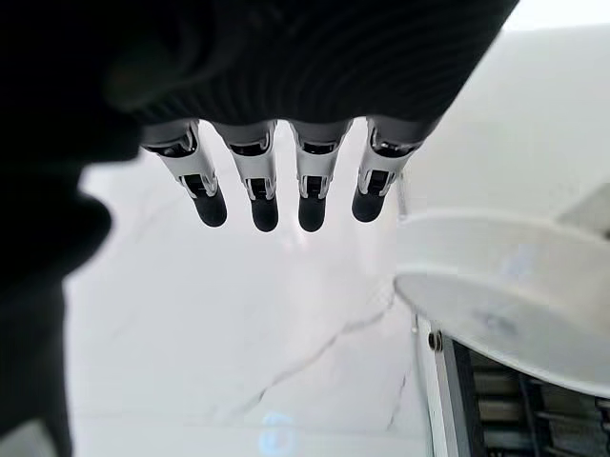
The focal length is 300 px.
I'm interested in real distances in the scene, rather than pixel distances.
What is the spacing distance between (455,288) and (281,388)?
1.286 ft

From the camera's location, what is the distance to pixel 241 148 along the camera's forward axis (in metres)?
0.10

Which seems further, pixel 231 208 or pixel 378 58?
pixel 231 208

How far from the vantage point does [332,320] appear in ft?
1.69

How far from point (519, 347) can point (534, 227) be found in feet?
0.28

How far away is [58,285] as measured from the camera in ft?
0.25

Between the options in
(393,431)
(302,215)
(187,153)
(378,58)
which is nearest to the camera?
(378,58)

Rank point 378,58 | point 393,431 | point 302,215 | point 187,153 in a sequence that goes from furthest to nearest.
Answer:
point 393,431 > point 302,215 > point 187,153 > point 378,58

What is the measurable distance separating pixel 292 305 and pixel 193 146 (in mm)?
445

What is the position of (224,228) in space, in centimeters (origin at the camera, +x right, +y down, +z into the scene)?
(-12.7, -2.7, 57.5)

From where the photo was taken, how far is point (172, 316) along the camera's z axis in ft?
1.77

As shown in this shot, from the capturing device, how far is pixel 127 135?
2.40 inches

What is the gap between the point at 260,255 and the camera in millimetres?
556

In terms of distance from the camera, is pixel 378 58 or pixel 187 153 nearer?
pixel 378 58

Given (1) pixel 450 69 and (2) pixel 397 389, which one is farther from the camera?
(2) pixel 397 389

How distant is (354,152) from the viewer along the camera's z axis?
59.7 centimetres

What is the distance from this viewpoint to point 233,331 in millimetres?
524

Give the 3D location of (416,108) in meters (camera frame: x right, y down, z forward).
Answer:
(0.025, -0.027, 0.061)

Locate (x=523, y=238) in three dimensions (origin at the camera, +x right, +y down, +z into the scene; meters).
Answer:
(0.118, -0.002, 0.153)

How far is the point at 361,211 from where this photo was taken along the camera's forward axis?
148mm

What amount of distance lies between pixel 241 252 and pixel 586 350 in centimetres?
47.4

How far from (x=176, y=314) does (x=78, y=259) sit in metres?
0.51

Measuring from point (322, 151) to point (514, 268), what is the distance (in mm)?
124
